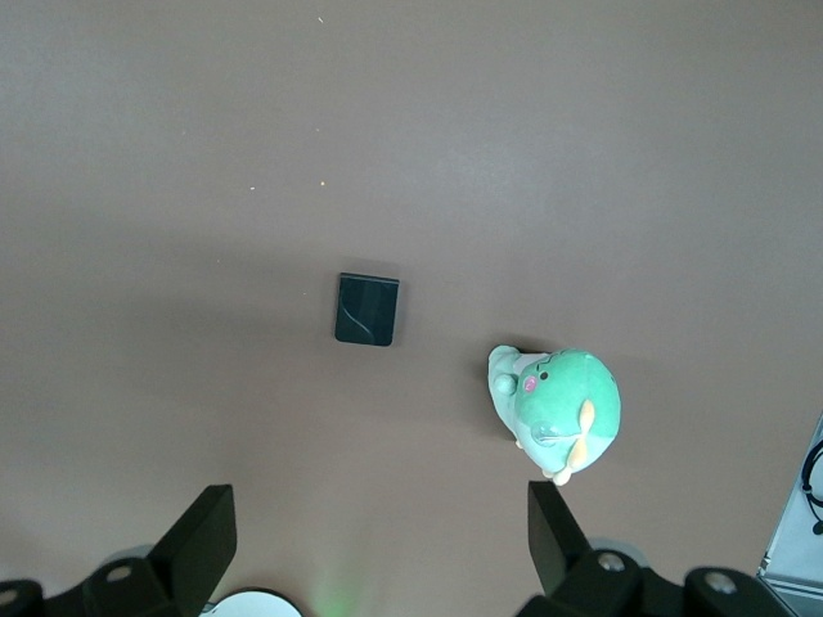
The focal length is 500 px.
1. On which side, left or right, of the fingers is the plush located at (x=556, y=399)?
Right.
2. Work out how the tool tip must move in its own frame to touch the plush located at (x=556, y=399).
Right: 14.7 cm, down: 5.8 cm, forward: 29.7 cm.
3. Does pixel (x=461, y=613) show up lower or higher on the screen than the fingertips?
Lower.
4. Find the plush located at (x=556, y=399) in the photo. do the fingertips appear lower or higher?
Lower.
